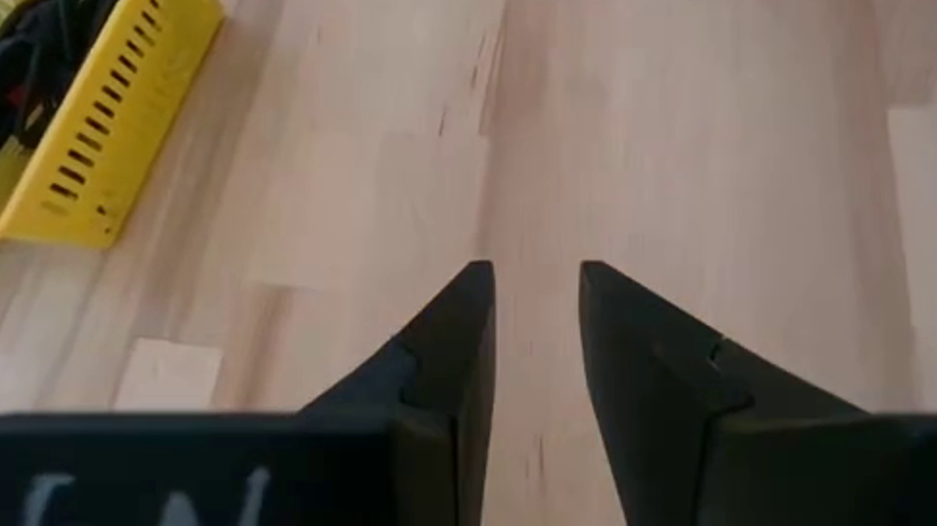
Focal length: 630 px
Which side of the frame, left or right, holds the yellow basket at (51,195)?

left

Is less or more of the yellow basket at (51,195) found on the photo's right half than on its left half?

less

